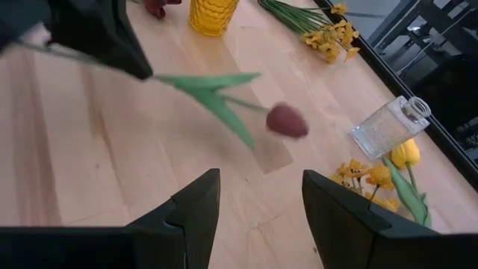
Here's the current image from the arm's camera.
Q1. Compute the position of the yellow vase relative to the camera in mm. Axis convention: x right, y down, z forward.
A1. (-38, -170, 340)

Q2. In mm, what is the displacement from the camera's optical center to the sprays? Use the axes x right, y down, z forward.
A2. (158, -183, 432)

